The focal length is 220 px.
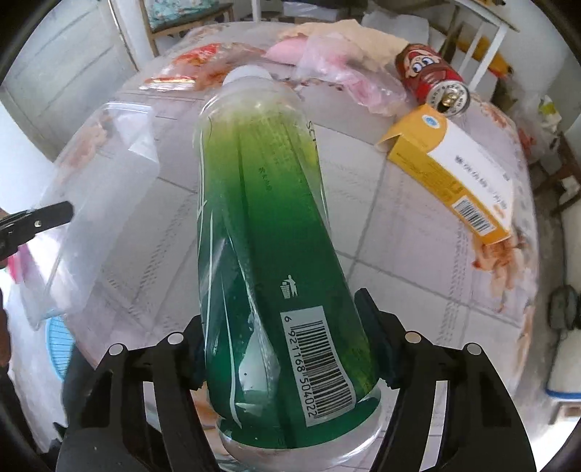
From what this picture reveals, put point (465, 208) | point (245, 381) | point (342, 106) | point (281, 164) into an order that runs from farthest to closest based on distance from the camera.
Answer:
point (342, 106) → point (465, 208) → point (281, 164) → point (245, 381)

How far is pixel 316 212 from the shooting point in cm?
9.5

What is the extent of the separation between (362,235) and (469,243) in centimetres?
9.9

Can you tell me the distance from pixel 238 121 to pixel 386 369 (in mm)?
136

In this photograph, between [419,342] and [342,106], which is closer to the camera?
[419,342]

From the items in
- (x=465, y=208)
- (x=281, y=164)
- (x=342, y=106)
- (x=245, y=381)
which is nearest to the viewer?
(x=245, y=381)

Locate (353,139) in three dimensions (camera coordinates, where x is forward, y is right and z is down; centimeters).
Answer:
(18.2, 5.4, -9.1)

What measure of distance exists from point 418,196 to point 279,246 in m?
0.135

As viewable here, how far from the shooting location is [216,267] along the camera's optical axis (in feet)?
0.263

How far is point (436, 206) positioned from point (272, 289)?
15.4cm

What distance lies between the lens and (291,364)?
0.062 m

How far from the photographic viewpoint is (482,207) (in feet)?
0.400

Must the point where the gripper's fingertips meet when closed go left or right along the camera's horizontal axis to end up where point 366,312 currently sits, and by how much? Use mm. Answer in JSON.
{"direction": "right", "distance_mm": 31}

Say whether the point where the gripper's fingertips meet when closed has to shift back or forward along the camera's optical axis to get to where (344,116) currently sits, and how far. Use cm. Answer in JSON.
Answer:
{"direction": "forward", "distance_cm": 6.4}

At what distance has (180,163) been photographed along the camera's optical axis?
0.173 meters

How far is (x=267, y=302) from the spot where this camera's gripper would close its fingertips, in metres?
0.060

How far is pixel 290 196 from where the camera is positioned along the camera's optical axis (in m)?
0.094

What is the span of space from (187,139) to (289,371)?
0.210 metres

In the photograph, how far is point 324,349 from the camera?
0.219 ft

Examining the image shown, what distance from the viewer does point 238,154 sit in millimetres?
98

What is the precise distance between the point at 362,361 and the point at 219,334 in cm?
5.1

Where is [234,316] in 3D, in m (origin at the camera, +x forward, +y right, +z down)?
(0.071, -0.020, 0.026)

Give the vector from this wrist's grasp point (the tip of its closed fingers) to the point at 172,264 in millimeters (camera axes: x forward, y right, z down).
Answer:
(11, -87, -19)

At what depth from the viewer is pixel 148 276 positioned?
5.40 inches

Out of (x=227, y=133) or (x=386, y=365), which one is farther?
(x=227, y=133)

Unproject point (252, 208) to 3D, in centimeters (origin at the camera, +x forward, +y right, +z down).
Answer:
(8.7, -1.6, -1.3)

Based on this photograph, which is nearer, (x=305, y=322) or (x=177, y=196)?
(x=305, y=322)
